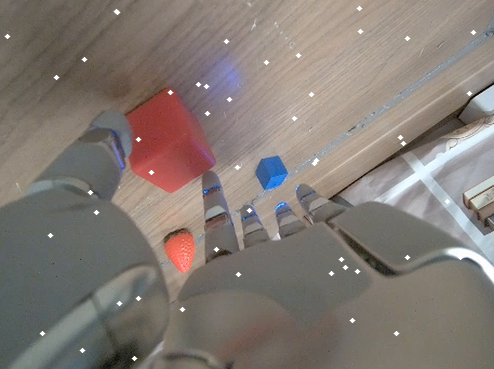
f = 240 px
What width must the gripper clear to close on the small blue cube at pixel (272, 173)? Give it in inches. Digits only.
1.3
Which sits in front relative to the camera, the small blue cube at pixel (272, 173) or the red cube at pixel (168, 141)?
red cube
